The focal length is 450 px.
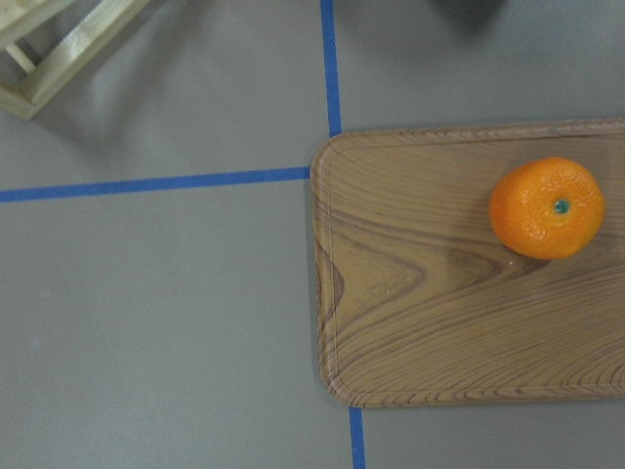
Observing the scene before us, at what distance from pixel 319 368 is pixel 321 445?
0.063 m

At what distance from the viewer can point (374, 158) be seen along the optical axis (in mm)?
360

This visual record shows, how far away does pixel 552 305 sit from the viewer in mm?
355

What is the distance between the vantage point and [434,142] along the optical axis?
0.358m

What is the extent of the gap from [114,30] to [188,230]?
17.5cm

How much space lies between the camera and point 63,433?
1.248 ft

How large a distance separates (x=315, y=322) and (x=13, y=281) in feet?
0.849

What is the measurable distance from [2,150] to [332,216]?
0.940 feet

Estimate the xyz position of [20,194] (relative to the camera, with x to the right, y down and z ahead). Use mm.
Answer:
(-248, -36, 383)

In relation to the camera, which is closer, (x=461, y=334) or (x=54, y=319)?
(x=461, y=334)

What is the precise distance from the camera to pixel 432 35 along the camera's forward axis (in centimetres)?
37.0

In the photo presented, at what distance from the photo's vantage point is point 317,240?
36.4 centimetres

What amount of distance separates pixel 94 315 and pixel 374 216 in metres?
0.247

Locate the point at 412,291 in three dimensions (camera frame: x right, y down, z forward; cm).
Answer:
(7.9, 4.3, 35.9)

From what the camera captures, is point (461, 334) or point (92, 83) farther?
point (92, 83)

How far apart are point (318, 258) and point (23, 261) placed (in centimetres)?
25.0

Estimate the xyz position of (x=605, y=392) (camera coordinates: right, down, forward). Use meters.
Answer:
(0.228, 0.121, 0.352)

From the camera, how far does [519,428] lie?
1.190 feet

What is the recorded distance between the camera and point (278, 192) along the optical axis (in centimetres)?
37.4

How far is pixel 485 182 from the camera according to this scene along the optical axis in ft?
1.173
